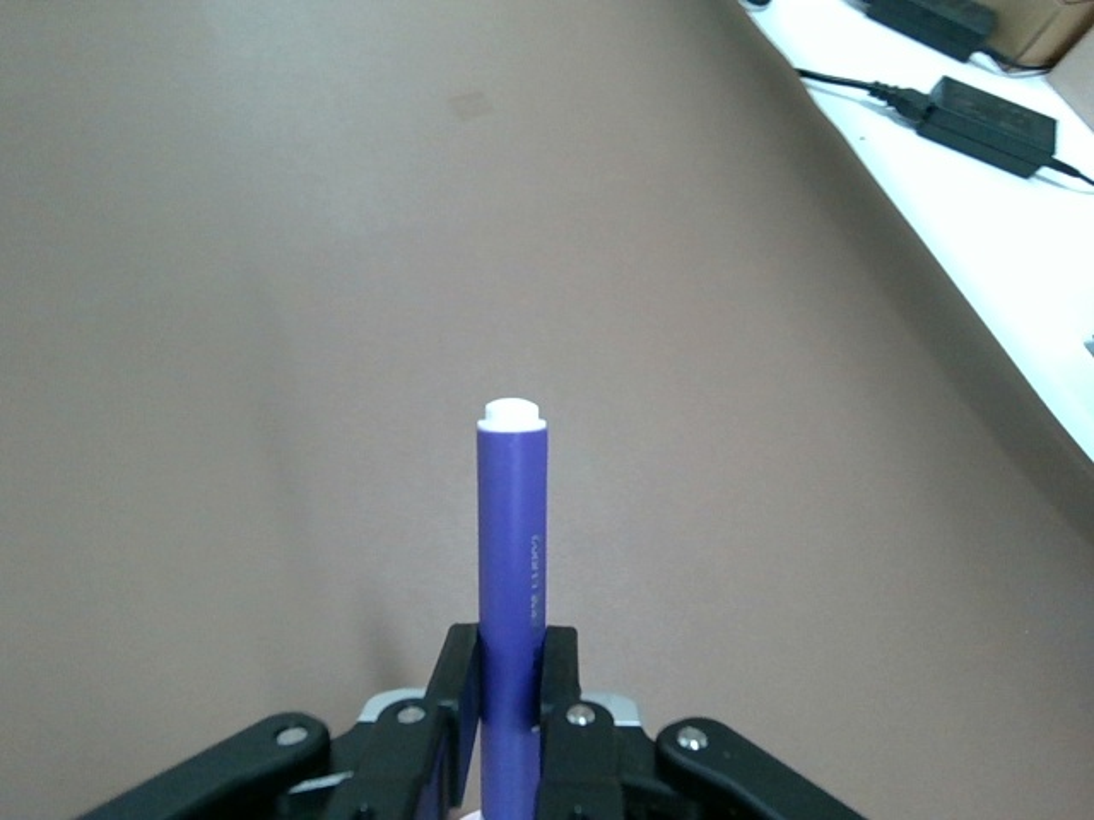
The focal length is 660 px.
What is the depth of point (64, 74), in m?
0.42
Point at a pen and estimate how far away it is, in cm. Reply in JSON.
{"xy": [510, 566], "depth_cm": 14.7}
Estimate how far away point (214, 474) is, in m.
0.34
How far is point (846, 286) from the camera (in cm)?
45.4
